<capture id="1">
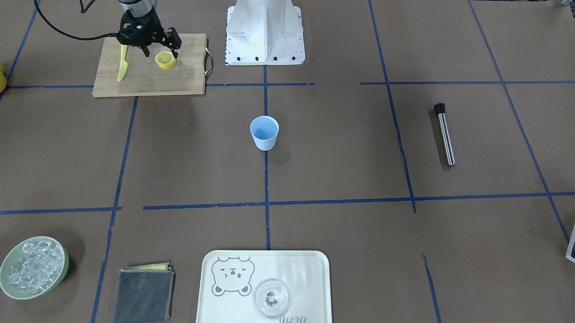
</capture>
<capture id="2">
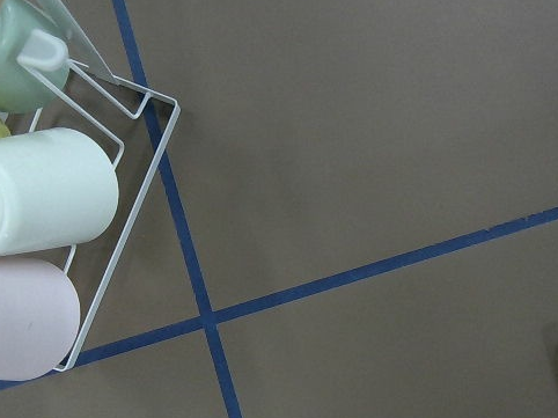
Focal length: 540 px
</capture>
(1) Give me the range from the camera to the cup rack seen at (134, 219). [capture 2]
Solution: 433 mm or so.
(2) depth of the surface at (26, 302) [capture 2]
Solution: About 293 mm from the camera.
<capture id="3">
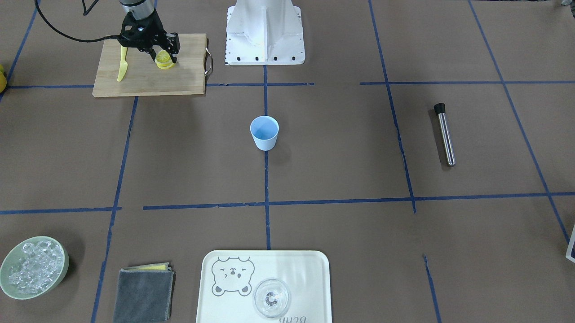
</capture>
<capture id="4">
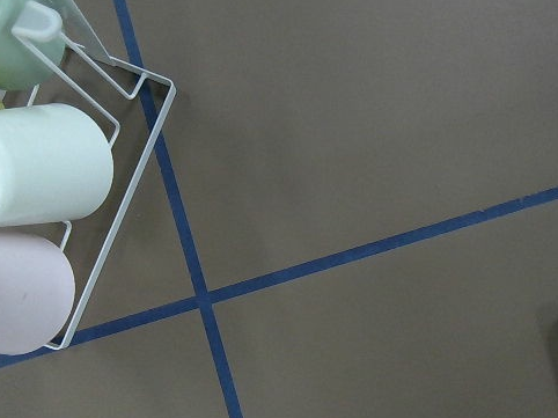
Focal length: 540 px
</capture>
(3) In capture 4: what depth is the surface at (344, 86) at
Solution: It's roughly 452 mm from the lens.
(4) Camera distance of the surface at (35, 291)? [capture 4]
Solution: Somewhere near 303 mm.
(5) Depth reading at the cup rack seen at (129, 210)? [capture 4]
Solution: The camera is 434 mm from the cup rack seen at (129, 210).
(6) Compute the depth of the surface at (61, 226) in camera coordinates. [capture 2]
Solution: Estimated at 307 mm.
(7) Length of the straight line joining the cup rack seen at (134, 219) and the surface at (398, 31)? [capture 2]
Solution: Around 269 mm, point to point.
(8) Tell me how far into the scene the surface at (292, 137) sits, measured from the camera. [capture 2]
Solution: I'd say 445 mm.
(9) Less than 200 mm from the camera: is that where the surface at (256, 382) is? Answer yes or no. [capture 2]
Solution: No
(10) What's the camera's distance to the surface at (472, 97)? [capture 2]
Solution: 452 mm.
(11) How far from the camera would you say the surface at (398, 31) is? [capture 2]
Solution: Looks like 461 mm.
